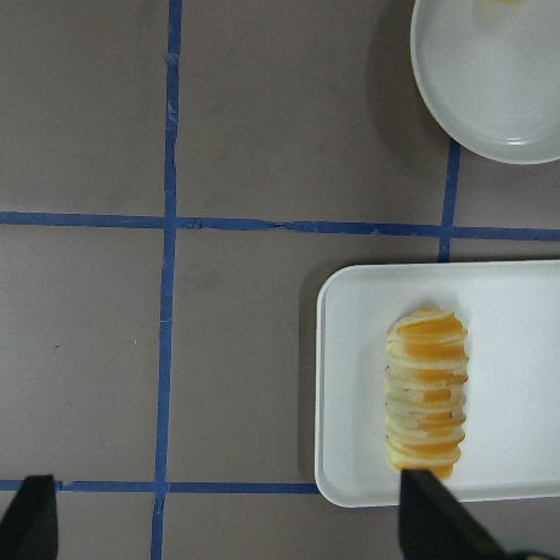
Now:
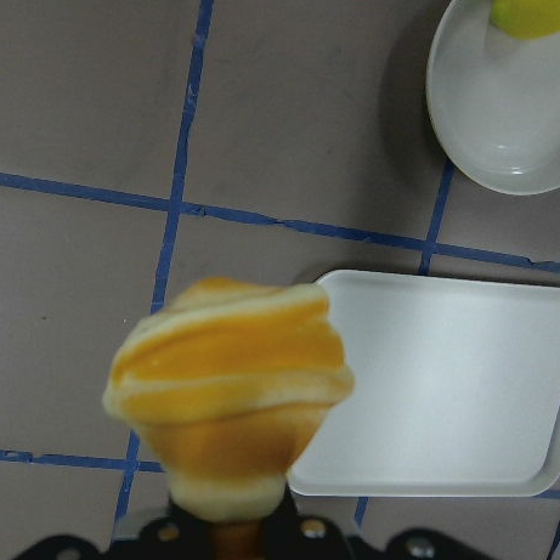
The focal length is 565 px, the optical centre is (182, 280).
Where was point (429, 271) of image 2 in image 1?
[450, 257]
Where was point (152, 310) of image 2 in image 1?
[162, 328]
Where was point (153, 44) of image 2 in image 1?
[128, 69]
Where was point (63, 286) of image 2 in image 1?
[72, 313]
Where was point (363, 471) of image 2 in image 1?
hidden
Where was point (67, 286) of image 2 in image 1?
[75, 313]
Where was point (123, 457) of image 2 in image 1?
[151, 479]
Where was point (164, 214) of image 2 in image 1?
[161, 231]
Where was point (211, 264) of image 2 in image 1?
[215, 275]
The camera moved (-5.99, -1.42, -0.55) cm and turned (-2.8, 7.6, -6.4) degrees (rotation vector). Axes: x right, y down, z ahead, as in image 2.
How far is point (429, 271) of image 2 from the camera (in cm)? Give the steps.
Same point in image 1: (450, 257)
Lens distortion: small
Corrected for the turn = (450, 257) rotated by (2.8, -7.6, 6.4) degrees = (366, 256)
Disparity in x = 366 − 429 = -63 px
Pixels from centre = 366 − 182 = 184 px
Depth = (focal length × move right − pixels from centre × move ahead) ÷ disparity = (565 × (-5.99) − 184 × (-0.55)) ÷ (-63) = (-3384.35 − (-101.2)) ÷ (-63) = -3283.15 ÷ (-63) = 52.1 cm
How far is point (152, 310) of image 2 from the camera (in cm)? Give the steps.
Same point in image 1: (162, 328)
Lens distortion: small
Corrected for the turn = (162, 328) rotated by (2.8, -7.6, 6.4) degrees = (83, 294)
Disparity in x = 83 − 152 = -69 px
Pixels from centre = 83 − 182 = -99 px
Depth = (focal length × move right − pixels from centre × move ahead) ÷ disparity = (565 × (-5.99) − (-99) × (-0.55)) ÷ (-69) = (-3384.35 − 54.45) ÷ (-69) = -3438.8 ÷ (-69) = 49.8 cm
